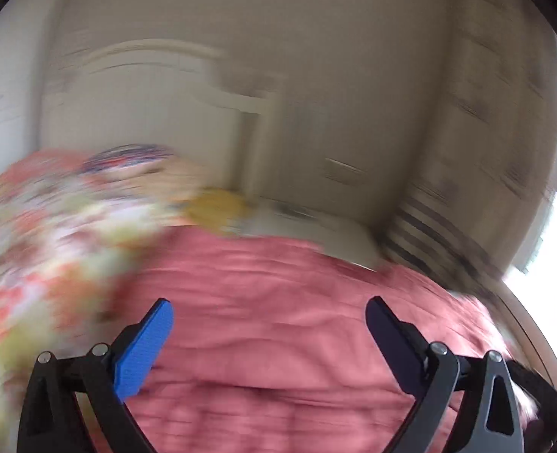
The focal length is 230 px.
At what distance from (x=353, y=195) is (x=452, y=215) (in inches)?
18.95

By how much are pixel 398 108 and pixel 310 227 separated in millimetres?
692

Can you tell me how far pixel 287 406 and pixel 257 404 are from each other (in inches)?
0.97

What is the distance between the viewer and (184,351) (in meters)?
0.14

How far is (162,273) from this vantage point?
20.2cm

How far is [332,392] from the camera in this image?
0.492 ft

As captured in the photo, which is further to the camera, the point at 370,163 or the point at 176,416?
the point at 370,163

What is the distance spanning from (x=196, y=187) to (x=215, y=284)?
2.509 feet

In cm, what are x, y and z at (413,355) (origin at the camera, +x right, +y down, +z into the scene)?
(4.9, 4.5, 6.4)

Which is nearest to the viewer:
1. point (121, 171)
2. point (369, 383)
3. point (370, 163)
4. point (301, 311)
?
point (369, 383)

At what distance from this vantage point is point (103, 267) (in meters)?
0.23

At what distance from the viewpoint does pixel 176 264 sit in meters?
0.22

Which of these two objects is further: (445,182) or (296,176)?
(296,176)

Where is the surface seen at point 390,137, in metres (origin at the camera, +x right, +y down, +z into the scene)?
(0.513, -0.410, 0.931)

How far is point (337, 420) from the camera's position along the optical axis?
0.453 ft

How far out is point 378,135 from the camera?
3.066 feet

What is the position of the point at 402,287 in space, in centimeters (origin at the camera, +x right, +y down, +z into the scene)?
(20.9, 10.0, 34.3)

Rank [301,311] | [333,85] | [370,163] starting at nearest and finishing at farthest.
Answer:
[301,311] < [333,85] < [370,163]

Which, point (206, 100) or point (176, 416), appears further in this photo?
point (206, 100)

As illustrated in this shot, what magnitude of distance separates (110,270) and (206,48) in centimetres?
101.5

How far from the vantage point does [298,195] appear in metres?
1.07

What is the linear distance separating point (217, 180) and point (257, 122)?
12.56 inches

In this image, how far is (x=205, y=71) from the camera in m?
0.83
